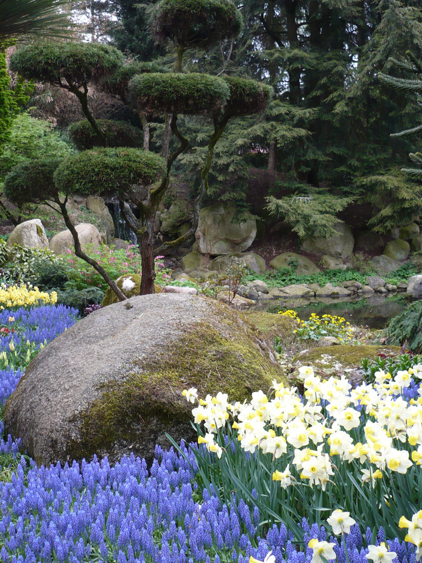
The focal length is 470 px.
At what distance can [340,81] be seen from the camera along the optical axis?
16925 mm

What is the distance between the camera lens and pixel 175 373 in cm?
284

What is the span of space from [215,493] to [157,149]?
68.4ft

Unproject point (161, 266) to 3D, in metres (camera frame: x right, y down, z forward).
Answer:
(-1.44, -0.45, 13.60)

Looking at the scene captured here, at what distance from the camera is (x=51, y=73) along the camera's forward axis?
17.9 feet

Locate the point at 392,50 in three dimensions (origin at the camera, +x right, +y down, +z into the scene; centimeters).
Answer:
(584, -745, 1498)

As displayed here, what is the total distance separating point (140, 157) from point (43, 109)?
15474 mm

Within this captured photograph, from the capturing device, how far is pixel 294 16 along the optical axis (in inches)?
718

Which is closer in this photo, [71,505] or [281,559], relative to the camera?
[281,559]

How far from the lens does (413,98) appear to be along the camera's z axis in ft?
53.1

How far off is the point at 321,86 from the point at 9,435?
58.0ft

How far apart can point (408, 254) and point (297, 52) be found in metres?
8.60

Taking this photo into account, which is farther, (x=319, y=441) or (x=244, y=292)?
(x=244, y=292)

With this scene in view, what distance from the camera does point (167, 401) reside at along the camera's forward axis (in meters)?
2.68

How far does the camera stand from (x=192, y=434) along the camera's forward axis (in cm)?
277

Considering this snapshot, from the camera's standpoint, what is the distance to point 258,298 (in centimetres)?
1440

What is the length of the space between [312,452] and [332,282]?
15593 millimetres

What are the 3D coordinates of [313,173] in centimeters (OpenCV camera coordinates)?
(417, -443, 1904)

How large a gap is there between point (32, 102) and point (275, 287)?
12386 mm

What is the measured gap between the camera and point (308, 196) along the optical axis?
55.3 feet

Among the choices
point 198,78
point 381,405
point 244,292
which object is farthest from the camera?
point 244,292

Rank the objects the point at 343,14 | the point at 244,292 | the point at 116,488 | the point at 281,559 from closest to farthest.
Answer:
1. the point at 281,559
2. the point at 116,488
3. the point at 244,292
4. the point at 343,14

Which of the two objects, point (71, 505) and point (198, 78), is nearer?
point (71, 505)
